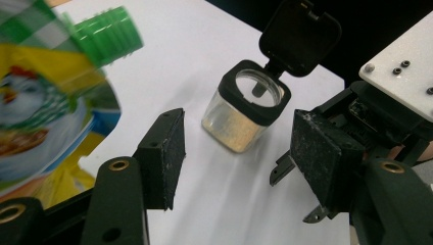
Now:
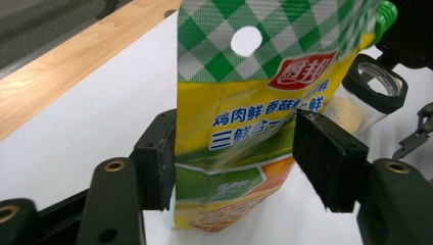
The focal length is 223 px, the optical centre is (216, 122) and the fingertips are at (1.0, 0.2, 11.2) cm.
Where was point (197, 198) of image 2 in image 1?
out of view
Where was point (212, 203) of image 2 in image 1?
out of view
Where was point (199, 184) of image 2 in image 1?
out of view
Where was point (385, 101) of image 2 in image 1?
[257, 112]
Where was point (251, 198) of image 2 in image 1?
out of view
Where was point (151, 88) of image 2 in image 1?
out of view
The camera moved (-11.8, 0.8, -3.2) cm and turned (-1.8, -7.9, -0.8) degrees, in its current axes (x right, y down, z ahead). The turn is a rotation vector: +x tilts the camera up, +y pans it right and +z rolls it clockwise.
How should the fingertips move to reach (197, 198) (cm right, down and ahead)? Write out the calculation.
Match in image 1: out of view, so can't triangulate
Depth ~ 13.7 cm
Right of the camera = (x - centre x) * depth / focal length = (197 - 216) * 13.7 / 223 = -1.2 cm
Down from the camera = (y - centre y) * depth / focal length = (198 - 122) * 13.7 / 223 = 4.7 cm
From the fingertips = (right, down, depth) - fingertips = (-1.2, 4.7, 13.7) - (1.0, 0.2, 11.2) = (-2.2, 4.5, 2.5) cm
Would closing now pinch that exact spot? no
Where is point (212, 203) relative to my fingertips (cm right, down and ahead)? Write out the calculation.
Match in image 1: out of view, so can't triangulate
Depth ~ 14.7 cm
Right of the camera = (x - centre x) * depth / focal length = (212 - 216) * 14.7 / 223 = -0.3 cm
Down from the camera = (y - centre y) * depth / focal length = (203 - 122) * 14.7 / 223 = 5.3 cm
From the fingertips = (right, down, depth) - fingertips = (-0.3, 5.3, 14.7) - (1.0, 0.2, 11.2) = (-1.3, 5.1, 3.5) cm
Would closing now pinch that exact spot? no
